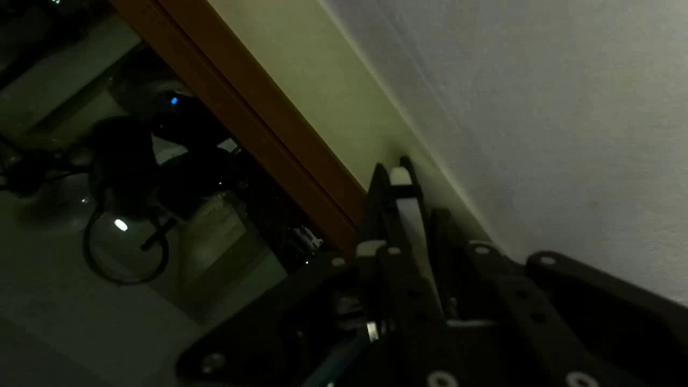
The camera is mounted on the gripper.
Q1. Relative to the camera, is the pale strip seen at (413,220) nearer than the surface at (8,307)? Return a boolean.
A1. true

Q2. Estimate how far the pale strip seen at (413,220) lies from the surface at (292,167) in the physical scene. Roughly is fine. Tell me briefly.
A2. approx 8 inches

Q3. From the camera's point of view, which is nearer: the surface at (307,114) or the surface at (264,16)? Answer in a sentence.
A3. That's the surface at (264,16).

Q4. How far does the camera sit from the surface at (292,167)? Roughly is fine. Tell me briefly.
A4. Approximately 13 inches.

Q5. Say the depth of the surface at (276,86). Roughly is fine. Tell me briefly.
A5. Depth: 11 inches.

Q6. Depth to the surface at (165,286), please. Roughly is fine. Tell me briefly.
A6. Estimated at 158 inches.

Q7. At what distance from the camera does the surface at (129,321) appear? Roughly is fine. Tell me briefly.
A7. Roughly 141 inches.

